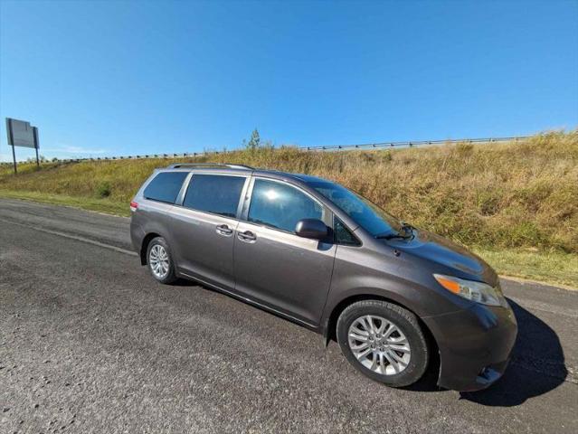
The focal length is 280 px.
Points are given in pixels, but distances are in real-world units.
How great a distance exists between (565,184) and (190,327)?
36.1 feet

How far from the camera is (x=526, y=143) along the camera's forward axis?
498 inches

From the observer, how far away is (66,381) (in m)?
2.19

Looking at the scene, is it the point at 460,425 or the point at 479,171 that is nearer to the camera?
the point at 460,425

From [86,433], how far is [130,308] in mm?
1819

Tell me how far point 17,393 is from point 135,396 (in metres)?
0.85

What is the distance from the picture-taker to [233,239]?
10.6ft

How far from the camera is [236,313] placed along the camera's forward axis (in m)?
3.42

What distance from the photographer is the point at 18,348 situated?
2574mm

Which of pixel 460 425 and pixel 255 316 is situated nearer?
pixel 460 425

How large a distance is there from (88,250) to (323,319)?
18.4 ft

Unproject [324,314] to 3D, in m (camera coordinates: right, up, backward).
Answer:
(0.34, -0.94, -2.69)

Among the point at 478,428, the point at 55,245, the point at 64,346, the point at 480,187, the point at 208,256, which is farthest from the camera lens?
the point at 480,187

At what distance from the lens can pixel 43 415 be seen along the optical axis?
1.87 metres

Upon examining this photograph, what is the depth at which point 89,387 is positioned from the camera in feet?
7.02

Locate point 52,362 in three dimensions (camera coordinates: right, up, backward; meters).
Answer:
(-2.05, -1.26, -2.41)

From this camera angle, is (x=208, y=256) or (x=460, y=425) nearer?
(x=460, y=425)

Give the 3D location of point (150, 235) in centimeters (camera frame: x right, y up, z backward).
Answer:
(-216, -29, -432)

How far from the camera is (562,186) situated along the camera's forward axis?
8.34 m

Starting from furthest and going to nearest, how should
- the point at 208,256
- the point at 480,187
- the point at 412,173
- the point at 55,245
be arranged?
the point at 412,173 > the point at 480,187 > the point at 55,245 > the point at 208,256

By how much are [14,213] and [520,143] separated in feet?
70.8

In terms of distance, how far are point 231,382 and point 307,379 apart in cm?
65

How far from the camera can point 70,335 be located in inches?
110
